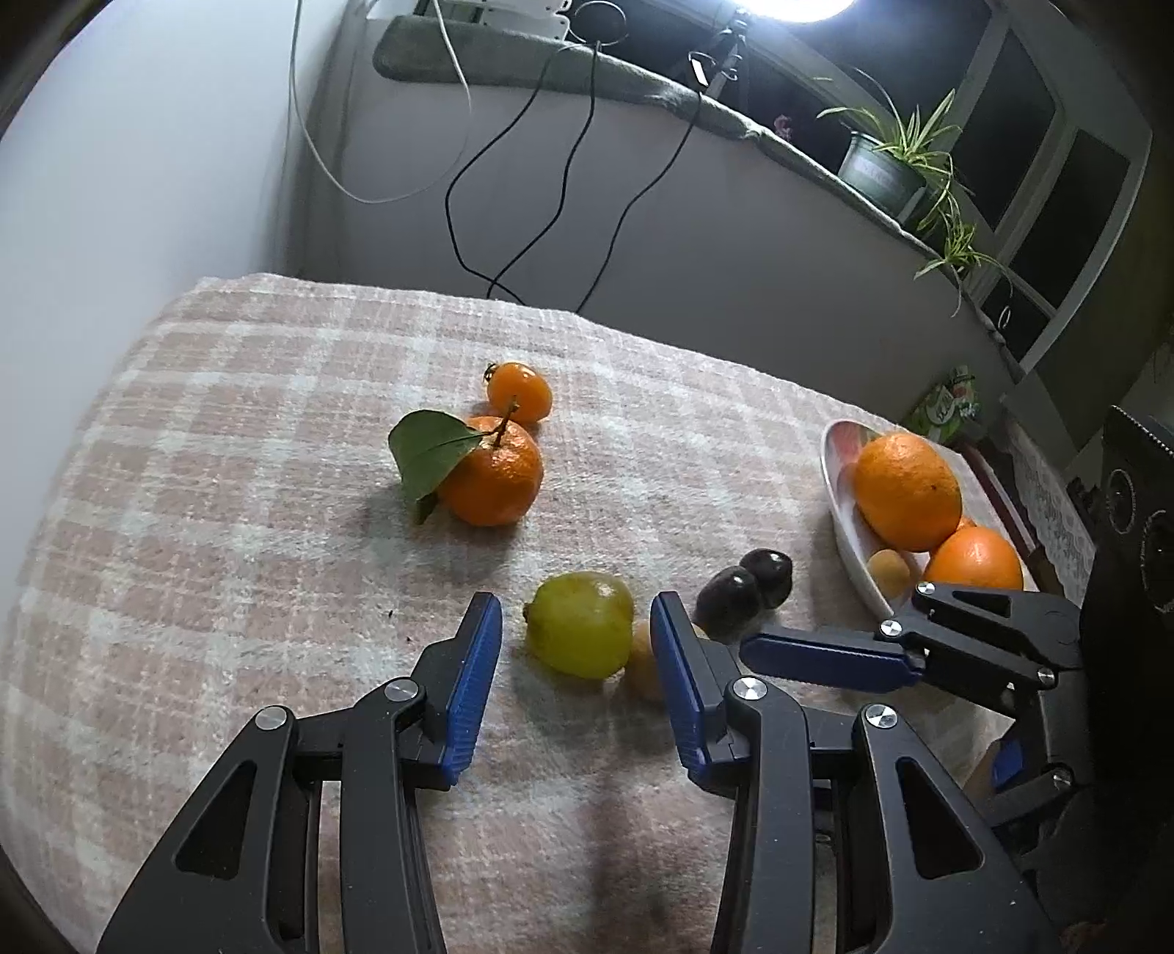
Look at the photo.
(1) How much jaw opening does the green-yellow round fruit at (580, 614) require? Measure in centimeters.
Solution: 3.1 centimeters
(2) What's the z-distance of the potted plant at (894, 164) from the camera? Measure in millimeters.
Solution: 436 millimeters
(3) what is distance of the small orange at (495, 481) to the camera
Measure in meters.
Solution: 0.140 meters
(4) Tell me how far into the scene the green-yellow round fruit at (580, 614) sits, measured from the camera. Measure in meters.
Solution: 0.123 meters
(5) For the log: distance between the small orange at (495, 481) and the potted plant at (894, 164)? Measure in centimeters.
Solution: 78.5 centimeters
